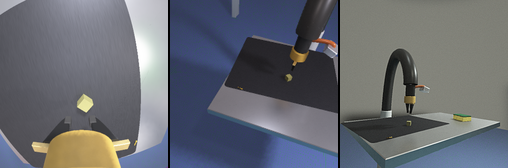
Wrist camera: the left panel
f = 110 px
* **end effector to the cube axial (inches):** 1.6
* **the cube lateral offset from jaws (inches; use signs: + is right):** 0.3
